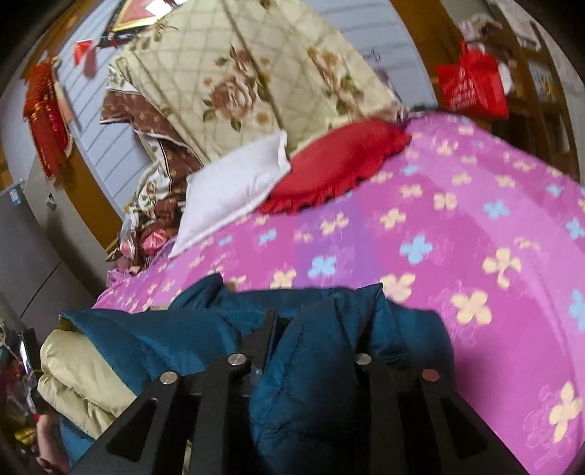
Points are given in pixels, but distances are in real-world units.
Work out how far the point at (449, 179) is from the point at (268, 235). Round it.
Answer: The distance is about 13 inches.
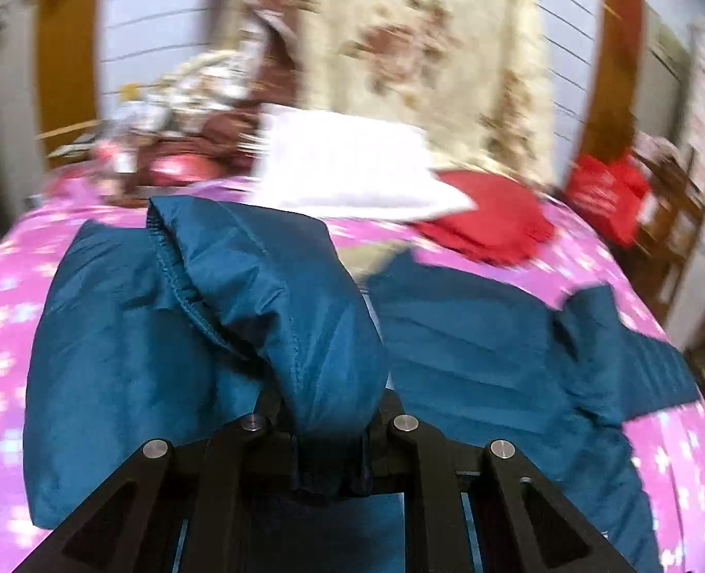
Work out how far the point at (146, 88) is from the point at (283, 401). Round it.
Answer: The distance is about 43 inches.
